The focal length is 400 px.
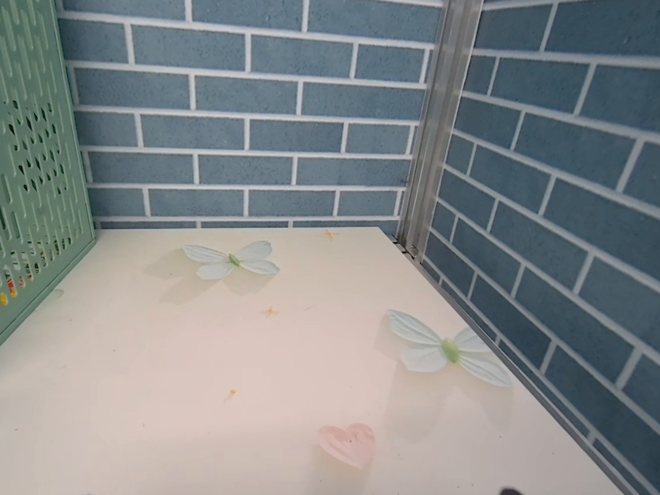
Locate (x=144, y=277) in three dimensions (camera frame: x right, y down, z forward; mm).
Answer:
(-189, 29, 381)

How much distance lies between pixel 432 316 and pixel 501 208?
0.465 ft

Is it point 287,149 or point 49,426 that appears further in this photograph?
point 287,149

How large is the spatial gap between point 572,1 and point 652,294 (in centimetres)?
23.5

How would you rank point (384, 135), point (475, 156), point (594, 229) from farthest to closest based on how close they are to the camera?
point (384, 135) → point (475, 156) → point (594, 229)

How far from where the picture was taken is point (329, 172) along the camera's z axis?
0.55 metres

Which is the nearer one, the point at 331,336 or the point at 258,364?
the point at 258,364

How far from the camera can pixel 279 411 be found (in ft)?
0.86

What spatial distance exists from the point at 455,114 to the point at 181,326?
0.40 metres

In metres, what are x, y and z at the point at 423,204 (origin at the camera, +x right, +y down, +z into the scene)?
(0.124, -0.053, 0.573)

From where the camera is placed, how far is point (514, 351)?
432mm

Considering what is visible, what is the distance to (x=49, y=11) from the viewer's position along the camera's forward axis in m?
0.34

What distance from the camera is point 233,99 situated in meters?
0.47

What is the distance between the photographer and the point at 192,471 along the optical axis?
214mm

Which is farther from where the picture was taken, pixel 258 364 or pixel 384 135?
pixel 384 135

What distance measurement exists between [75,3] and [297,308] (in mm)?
362

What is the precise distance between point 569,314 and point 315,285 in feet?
0.74

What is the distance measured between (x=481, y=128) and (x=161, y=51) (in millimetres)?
363

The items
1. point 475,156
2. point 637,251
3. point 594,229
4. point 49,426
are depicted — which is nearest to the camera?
point 49,426

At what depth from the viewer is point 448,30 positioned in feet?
1.63

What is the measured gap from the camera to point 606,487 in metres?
0.26

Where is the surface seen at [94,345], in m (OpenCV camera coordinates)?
(-0.186, 0.072, 0.288)

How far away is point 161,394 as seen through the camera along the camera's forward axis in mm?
257
